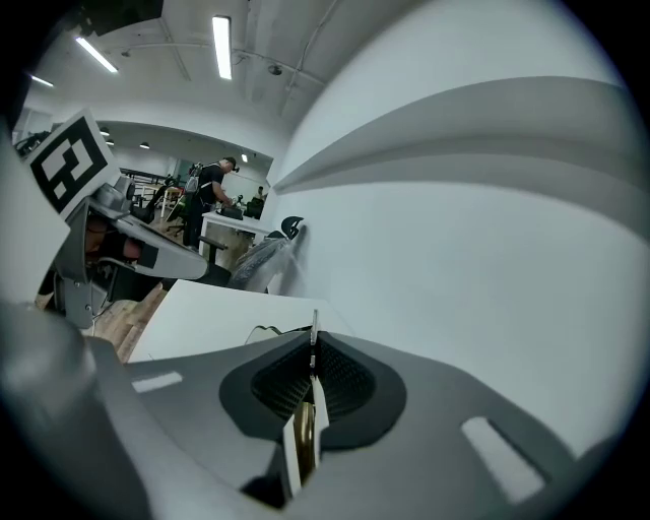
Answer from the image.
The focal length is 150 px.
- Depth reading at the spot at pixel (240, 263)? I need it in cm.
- 115.8 centimetres
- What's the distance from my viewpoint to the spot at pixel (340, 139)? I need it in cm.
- 60.1 centimetres
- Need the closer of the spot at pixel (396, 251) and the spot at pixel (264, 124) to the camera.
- the spot at pixel (396, 251)
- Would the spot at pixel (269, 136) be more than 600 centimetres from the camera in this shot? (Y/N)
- N
